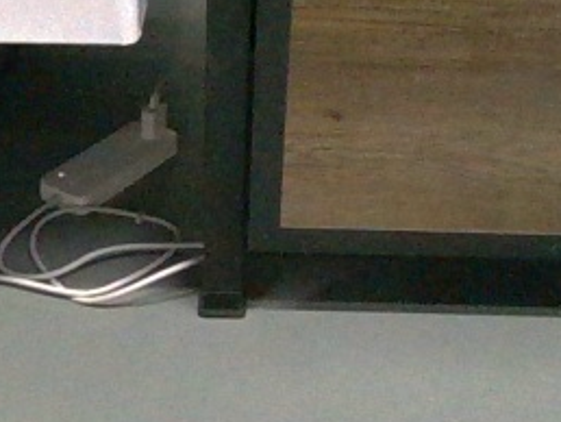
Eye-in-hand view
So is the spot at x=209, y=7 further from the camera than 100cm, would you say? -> No
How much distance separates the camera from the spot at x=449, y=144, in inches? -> About 33.6in
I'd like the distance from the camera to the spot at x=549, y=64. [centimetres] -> About 80.9cm
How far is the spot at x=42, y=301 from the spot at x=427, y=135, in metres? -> About 0.456m
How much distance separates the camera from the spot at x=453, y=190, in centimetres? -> About 88.3cm
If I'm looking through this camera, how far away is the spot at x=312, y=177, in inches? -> About 34.2in
